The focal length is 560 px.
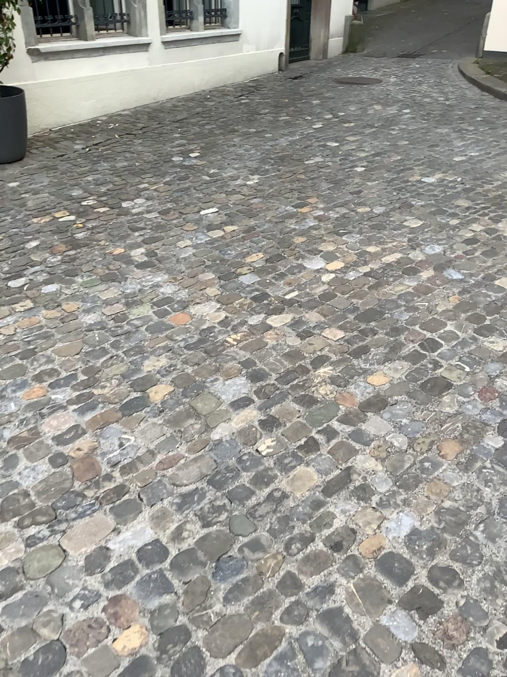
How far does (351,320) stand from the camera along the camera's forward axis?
2.65 meters

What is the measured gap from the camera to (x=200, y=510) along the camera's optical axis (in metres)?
1.74

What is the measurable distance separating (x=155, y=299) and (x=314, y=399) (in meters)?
1.06

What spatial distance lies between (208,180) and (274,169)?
589mm

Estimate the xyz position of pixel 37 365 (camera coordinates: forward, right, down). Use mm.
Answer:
(2383, -918, 144)

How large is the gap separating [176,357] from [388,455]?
98 cm

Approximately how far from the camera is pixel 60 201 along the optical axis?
13.3ft

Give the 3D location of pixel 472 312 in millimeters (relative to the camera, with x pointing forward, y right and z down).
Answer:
(2707, 1066, -92)

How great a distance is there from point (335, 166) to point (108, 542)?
3.79 meters

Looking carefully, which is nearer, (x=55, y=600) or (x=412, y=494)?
(x=55, y=600)

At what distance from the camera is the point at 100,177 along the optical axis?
4504 millimetres

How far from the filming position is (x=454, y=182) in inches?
170

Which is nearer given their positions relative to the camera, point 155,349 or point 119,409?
point 119,409

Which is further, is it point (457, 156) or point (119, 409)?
point (457, 156)

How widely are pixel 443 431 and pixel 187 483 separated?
0.94 m

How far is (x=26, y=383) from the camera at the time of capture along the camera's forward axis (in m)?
2.28

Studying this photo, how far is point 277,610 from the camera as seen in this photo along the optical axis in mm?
1467

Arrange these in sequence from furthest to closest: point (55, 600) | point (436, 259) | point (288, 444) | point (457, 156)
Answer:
point (457, 156), point (436, 259), point (288, 444), point (55, 600)

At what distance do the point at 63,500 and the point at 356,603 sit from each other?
37.3 inches

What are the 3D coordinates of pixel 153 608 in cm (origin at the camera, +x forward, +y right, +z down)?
(148, -26, 73)

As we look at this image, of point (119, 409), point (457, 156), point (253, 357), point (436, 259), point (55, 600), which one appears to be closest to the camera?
point (55, 600)

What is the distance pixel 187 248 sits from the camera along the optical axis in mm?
3326

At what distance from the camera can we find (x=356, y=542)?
1.64 m
